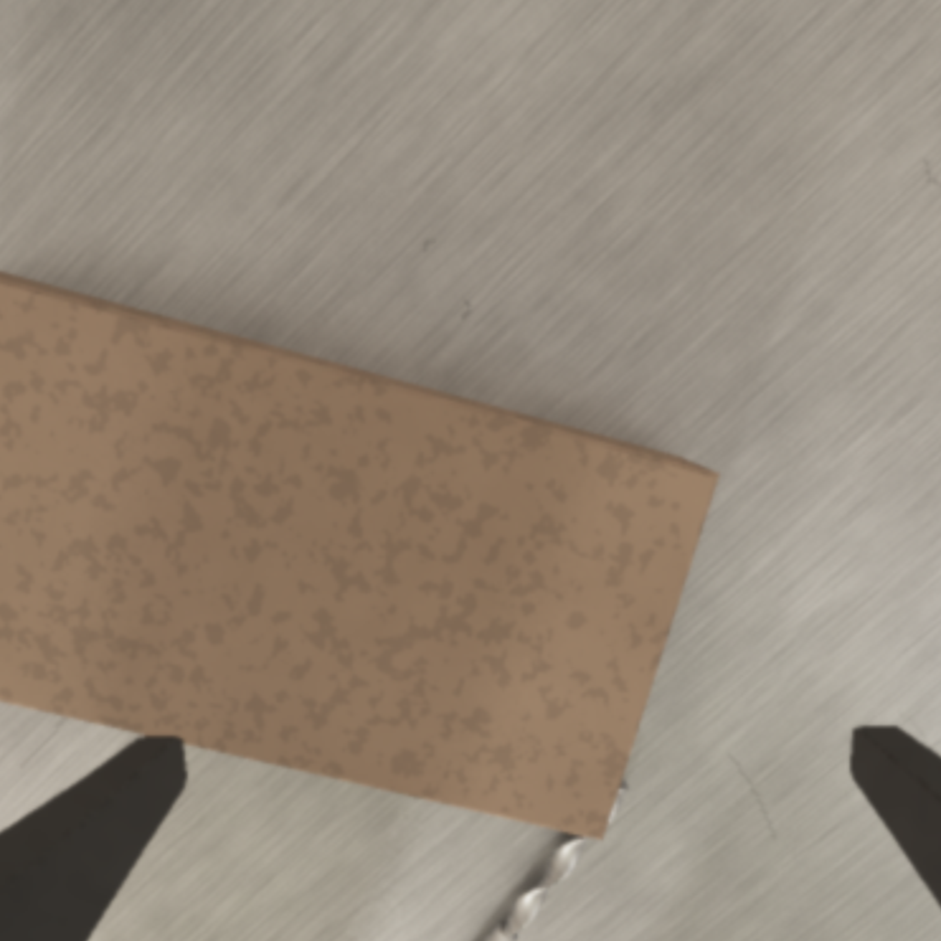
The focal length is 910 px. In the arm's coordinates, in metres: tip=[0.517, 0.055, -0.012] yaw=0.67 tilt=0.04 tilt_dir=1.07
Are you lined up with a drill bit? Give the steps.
Drill bit: at (500, 939)
Where the gripper would land: (512, 702)
Error right in the picture ~ -0.003 m
Error up in the picture ~ -0.064 m
Picture right, in the arm's axes = (cos(yaw), sin(yaw)) = (cos(0.67), sin(0.67)) = (0.784, 0.621)
Picture up, in the arm's axes = (-sin(yaw), cos(yaw)) = (-0.621, 0.784)
Move = error right * picture right + error up * picture up = -0.003 * (0.784, 0.621) + (-0.064) * (-0.621, 0.784) = (0.037, -0.052) m
Goal = tip + move = (0.517, 0.055) + (0.037, -0.052) = (0.554, 0.003) m
Length of the move = sqrt(0.037**2 + (-0.052)**2) = 0.064 m
Lined up (within 0.02 m)? 0.064 >= 0.02, so no
